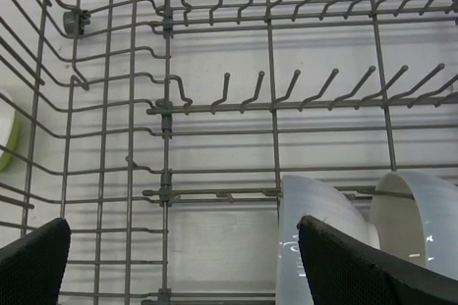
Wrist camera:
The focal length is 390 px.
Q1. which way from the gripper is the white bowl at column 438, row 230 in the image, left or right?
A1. Right.

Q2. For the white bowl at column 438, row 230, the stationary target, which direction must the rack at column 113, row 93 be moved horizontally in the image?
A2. Right.

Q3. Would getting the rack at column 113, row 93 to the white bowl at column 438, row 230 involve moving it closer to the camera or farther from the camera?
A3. Closer.

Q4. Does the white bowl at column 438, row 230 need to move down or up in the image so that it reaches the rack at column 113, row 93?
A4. Up.

